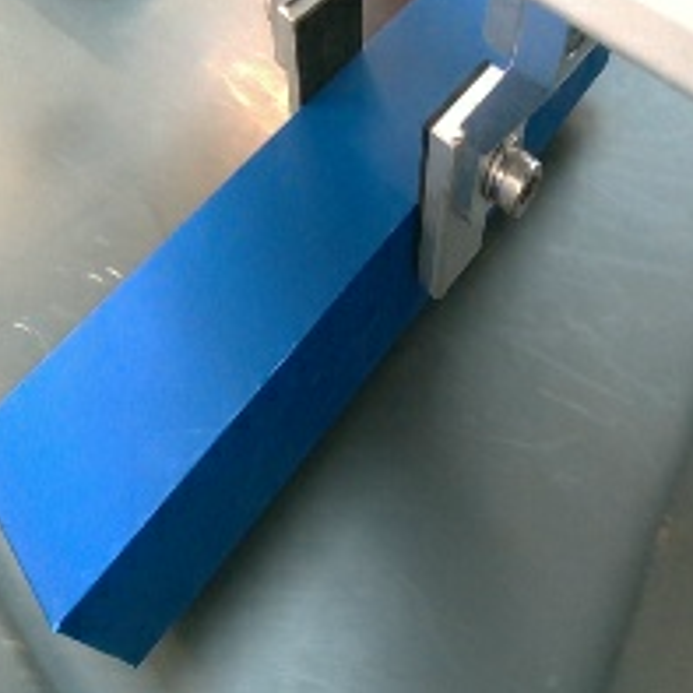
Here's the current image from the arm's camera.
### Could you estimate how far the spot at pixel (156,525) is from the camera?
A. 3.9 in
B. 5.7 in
A.

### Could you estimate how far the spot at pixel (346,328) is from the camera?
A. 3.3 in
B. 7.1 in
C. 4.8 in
C.

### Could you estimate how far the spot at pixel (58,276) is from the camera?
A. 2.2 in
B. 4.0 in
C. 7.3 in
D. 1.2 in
C.

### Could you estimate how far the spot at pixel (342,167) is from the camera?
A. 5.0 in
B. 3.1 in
A.

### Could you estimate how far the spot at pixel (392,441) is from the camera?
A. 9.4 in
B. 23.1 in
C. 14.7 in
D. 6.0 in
D.

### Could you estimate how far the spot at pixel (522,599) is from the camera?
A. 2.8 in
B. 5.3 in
B.

